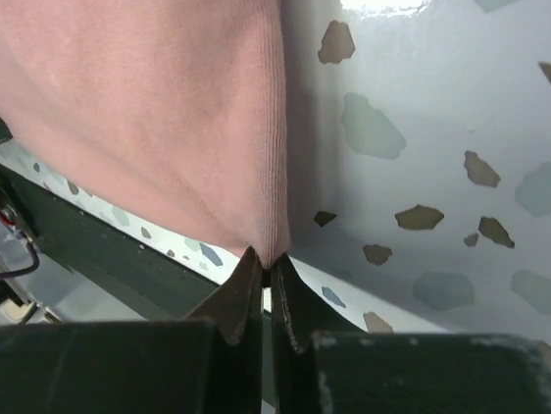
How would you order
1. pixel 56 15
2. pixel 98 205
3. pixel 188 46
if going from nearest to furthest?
pixel 188 46 → pixel 56 15 → pixel 98 205

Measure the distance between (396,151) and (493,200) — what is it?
2.5 cm

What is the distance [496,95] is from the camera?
77mm

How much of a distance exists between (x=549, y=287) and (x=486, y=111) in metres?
0.050

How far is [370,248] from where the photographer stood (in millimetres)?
125

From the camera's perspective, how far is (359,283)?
140mm

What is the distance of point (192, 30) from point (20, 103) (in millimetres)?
140

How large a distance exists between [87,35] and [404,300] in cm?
13.5

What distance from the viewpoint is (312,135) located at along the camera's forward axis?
0.364 feet

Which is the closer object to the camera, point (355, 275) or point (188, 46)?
point (188, 46)

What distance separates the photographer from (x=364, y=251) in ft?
0.420

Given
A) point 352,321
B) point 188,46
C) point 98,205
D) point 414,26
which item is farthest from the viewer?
point 98,205

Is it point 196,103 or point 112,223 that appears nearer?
point 196,103

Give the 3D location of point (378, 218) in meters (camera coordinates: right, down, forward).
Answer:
(0.031, 0.003, 0.115)

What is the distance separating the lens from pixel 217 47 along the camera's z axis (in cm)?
10.0

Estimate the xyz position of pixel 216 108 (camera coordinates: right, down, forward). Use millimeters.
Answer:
(-17, -28, 111)

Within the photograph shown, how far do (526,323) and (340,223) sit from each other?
59mm

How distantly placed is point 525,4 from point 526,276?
65mm

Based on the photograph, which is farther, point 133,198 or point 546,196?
point 133,198

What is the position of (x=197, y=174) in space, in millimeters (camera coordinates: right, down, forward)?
(-26, -11, 131)

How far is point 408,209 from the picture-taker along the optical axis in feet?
0.351

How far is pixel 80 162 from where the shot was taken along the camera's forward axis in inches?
7.32

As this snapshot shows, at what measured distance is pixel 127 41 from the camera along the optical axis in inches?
4.40
